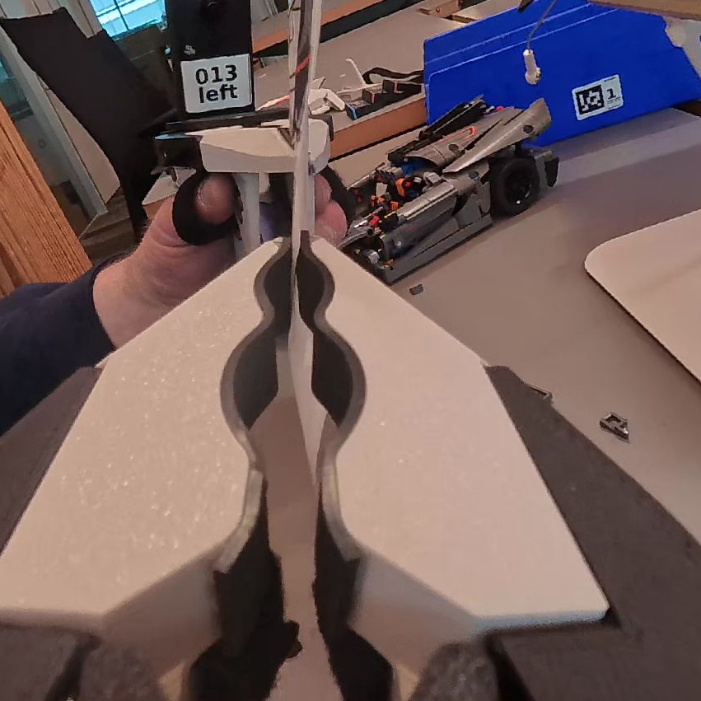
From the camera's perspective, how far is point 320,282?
118mm

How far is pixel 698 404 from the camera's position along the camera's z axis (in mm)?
316

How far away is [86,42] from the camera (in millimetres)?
1638

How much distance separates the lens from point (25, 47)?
1302 millimetres

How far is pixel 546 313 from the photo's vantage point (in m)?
0.415

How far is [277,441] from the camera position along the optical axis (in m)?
0.394

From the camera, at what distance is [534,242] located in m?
0.494

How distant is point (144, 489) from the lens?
7.5 centimetres
